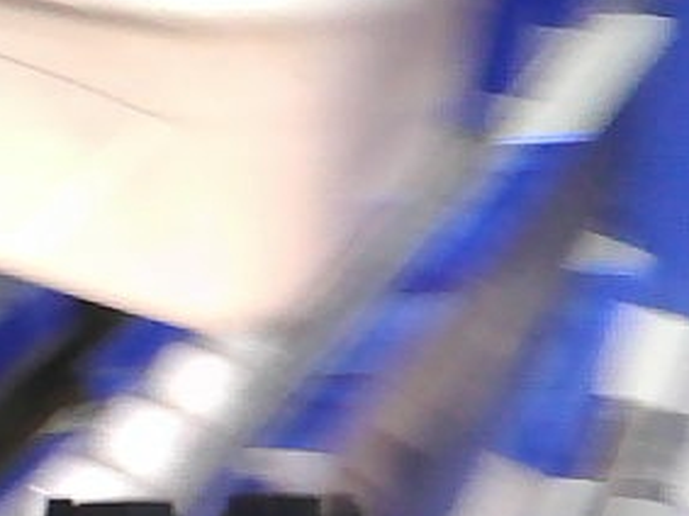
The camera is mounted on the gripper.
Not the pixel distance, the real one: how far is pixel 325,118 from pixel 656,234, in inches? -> 5.0
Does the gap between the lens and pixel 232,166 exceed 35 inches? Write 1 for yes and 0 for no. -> 0
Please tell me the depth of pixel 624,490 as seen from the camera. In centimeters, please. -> 40.7
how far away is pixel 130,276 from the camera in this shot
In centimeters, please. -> 39.4
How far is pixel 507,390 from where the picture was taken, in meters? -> 0.427
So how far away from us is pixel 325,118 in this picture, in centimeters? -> 36.2
